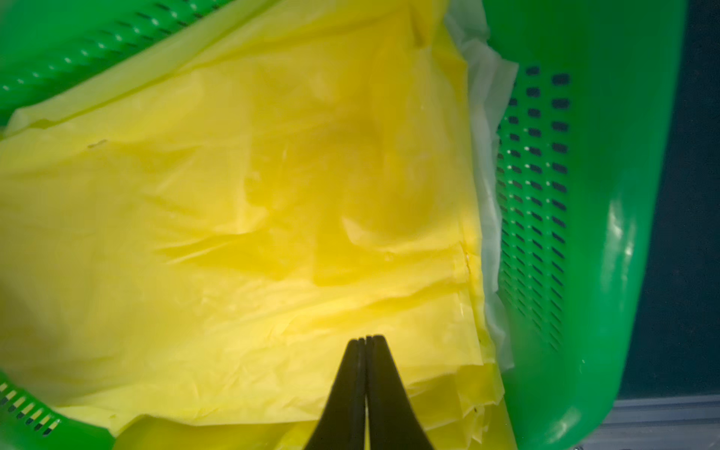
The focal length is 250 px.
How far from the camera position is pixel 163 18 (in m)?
0.097

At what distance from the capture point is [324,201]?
116 mm

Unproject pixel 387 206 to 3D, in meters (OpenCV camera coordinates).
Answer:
(0.014, -0.006, 0.114)

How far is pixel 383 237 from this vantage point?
0.118m

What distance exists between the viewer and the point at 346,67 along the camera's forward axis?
0.323 ft

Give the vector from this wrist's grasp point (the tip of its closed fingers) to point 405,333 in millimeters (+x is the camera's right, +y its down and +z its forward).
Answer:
(21, 7, 44)

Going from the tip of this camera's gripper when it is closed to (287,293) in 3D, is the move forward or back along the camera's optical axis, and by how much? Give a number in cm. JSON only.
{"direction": "forward", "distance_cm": 3.4}

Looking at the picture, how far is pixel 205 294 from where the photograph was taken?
0.430 ft

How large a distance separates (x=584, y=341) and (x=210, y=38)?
0.652 ft

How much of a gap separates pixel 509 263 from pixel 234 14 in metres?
0.177

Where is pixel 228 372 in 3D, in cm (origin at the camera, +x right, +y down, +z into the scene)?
(-7.8, 8.6, 15.1)

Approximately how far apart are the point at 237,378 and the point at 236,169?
11.8cm

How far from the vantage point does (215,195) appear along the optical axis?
0.379ft

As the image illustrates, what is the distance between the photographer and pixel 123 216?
120 millimetres

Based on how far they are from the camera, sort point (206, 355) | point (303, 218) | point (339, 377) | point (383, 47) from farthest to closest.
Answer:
point (206, 355) → point (303, 218) → point (383, 47) → point (339, 377)

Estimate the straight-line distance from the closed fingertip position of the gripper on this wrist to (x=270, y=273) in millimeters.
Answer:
64

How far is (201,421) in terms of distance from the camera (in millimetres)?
177

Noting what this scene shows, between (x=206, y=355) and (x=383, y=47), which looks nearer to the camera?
(x=383, y=47)

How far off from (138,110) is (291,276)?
9.2 cm

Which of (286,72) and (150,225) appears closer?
(286,72)

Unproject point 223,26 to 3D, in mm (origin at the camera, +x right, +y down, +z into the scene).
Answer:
(-53, -71, 100)

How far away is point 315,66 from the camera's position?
9.8 cm

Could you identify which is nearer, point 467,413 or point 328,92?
point 328,92

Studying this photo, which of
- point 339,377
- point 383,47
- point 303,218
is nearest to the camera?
point 339,377

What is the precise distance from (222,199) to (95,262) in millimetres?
78

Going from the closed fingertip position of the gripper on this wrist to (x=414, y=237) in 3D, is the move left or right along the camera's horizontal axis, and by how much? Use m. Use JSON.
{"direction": "right", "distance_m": 0.022}

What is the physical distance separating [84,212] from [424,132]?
6.32 inches
